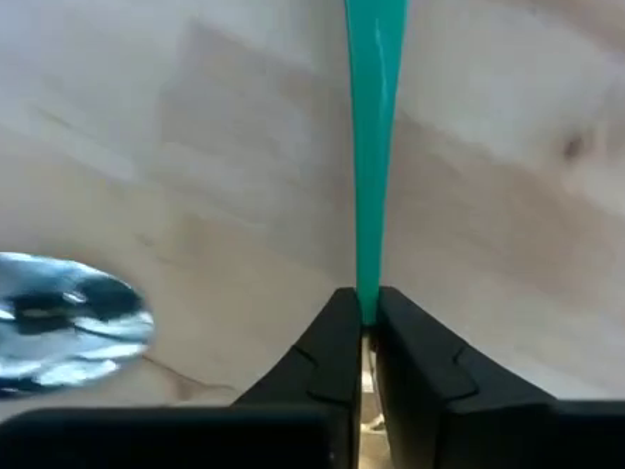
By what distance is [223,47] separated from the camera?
0.107m

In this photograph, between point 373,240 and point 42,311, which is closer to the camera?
point 373,240

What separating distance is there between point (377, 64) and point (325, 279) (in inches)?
2.12

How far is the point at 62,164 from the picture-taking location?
0.118m

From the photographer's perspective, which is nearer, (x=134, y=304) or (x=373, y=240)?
(x=373, y=240)

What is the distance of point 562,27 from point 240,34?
0.072 metres

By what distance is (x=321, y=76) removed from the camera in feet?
0.349

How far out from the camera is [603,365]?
118mm

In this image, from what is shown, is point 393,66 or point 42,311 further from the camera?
point 42,311

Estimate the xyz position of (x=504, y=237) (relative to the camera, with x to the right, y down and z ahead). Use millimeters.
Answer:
(48, 1, 112)

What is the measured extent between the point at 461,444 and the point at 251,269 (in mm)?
75

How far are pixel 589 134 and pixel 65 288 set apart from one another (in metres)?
0.137

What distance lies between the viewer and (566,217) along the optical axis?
0.357ft

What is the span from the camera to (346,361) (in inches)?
2.77

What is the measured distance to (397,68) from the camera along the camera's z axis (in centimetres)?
9.8

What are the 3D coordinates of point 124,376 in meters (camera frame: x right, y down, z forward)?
(-0.053, 0.041, 0.132)

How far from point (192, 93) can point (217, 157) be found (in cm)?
1.6

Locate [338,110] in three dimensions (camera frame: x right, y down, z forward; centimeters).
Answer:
(0.6, -2.9, 10.8)

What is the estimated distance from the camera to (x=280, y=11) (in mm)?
104

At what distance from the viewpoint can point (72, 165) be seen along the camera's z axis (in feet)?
0.386

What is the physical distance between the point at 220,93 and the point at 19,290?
7.7cm
